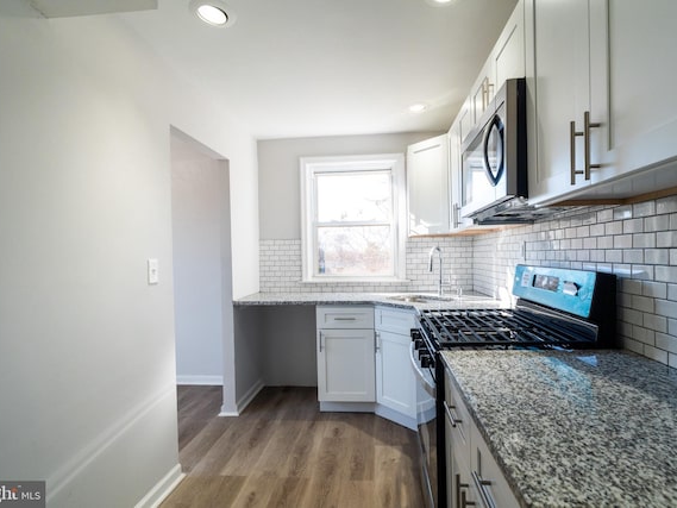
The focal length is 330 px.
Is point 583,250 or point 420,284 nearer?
point 583,250

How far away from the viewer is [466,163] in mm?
1874

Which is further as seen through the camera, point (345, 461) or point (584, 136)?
point (345, 461)

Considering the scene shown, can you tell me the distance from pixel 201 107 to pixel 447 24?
158cm

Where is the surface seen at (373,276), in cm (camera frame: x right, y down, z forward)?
(34, 22, 320)

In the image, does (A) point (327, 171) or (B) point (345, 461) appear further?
(A) point (327, 171)

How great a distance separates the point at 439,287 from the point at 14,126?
2.67 metres

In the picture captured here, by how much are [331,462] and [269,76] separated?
2406mm

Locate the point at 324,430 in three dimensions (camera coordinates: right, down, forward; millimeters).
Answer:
(-99, 1272, 2422)

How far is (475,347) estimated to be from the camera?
4.03ft

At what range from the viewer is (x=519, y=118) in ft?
3.98

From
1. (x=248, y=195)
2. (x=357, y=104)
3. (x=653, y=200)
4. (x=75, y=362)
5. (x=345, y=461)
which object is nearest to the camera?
(x=653, y=200)

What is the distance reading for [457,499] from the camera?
1.04m

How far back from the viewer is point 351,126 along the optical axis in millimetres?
2920

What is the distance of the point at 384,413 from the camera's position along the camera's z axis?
258cm

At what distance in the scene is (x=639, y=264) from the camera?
1.09m

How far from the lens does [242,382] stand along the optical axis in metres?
2.82

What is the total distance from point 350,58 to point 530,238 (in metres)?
1.44

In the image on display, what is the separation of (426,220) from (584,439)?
2.16 m

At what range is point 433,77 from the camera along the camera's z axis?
211cm

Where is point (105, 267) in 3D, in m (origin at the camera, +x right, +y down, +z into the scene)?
(-0.98, 0.05, 1.42)

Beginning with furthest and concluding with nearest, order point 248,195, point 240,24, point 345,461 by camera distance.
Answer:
point 248,195
point 345,461
point 240,24

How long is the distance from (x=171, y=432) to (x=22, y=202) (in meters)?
1.40
